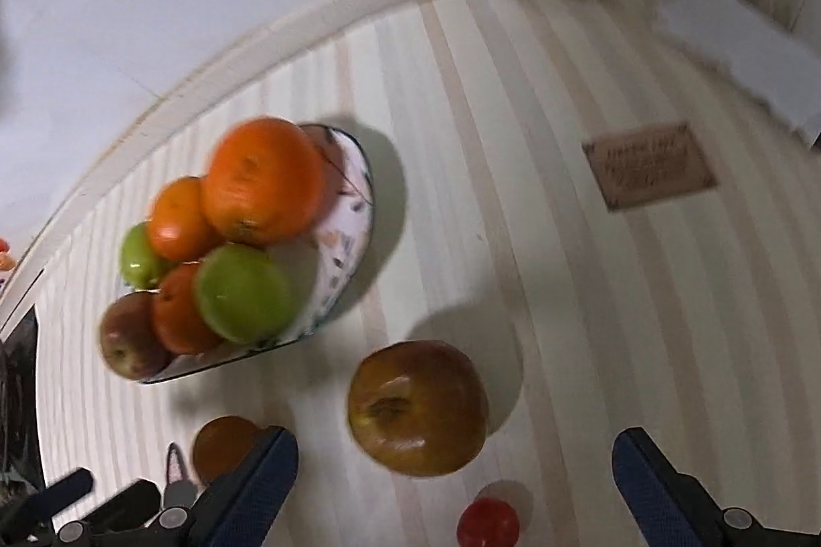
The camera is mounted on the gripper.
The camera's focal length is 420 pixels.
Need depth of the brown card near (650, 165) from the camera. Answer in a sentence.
From the look of it, the brown card near (650, 165) is 21.0 centimetres from the camera.
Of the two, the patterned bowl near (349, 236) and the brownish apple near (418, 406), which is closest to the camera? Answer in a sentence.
In this photo, of the patterned bowl near (349, 236) and the brownish apple near (418, 406), the one closer to the camera is the brownish apple.
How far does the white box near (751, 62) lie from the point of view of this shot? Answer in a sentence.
The z-distance from the camera to the white box near (751, 62) is 18.5 centimetres.
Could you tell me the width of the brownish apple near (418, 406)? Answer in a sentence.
Side to side, the width of the brownish apple near (418, 406) is about 6.2 centimetres.
